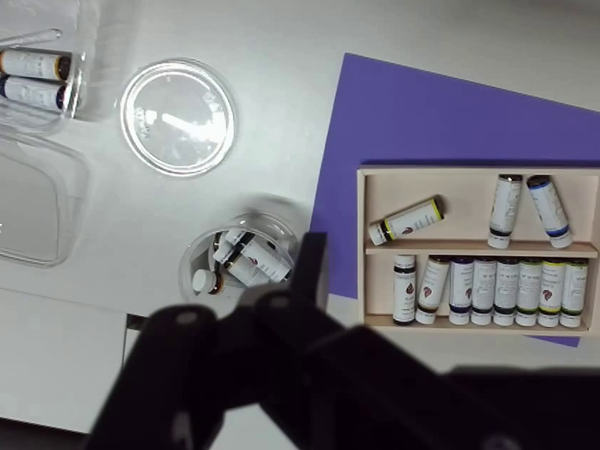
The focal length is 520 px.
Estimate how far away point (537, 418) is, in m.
0.085
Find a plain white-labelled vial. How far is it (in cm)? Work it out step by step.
Location: (438, 262)
Endpoints: (422, 323), (439, 256)
Span in pixels = sqrt((439 - 422)^2 + (323 - 256)^2) = 69 px
True span ≈ 7.8 cm
Depth = focal length * true span / span in pixels = 520 * 7.8 / 69 = 58.8 cm
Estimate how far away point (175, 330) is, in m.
0.102
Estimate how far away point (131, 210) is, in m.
0.564
